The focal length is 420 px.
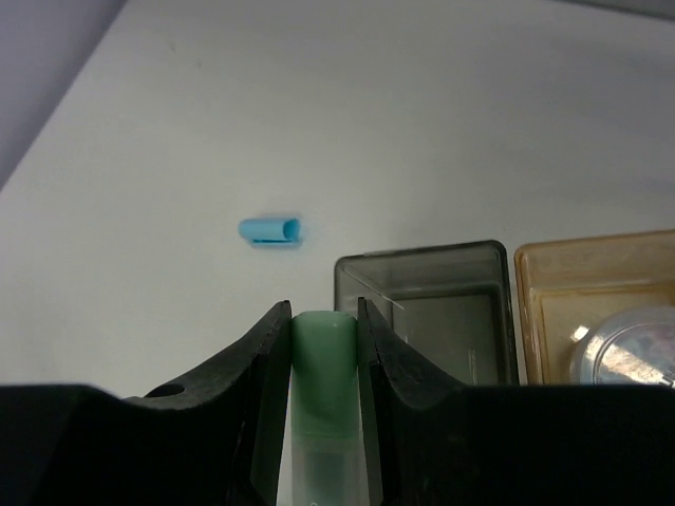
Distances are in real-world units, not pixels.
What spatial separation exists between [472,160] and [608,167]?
2.96 inches

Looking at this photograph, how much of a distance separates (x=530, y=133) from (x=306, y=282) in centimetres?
17.2

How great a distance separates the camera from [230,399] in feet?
0.21

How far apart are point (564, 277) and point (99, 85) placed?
52.5cm

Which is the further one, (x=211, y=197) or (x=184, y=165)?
(x=184, y=165)

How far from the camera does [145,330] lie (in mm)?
339

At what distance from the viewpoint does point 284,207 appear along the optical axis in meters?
0.32

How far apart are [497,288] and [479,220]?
46 mm

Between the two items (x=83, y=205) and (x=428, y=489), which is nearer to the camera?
(x=428, y=489)

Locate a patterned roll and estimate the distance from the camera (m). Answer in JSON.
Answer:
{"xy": [634, 349], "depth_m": 0.159}

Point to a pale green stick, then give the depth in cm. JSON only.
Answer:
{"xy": [324, 363], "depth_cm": 12.3}

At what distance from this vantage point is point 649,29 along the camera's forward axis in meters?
0.24

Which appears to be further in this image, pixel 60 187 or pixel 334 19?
pixel 60 187

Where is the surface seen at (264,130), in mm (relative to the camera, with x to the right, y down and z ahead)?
(-61, -102, 349)

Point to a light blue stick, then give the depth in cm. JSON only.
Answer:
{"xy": [272, 230], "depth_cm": 29.2}

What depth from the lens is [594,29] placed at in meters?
0.26

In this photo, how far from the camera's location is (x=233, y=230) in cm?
33.1

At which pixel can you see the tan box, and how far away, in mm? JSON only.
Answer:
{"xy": [549, 276], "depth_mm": 175}

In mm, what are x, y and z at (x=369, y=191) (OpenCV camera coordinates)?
(22, -42, 290)

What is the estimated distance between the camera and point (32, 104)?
1.606 feet

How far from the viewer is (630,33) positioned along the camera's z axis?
0.25 metres
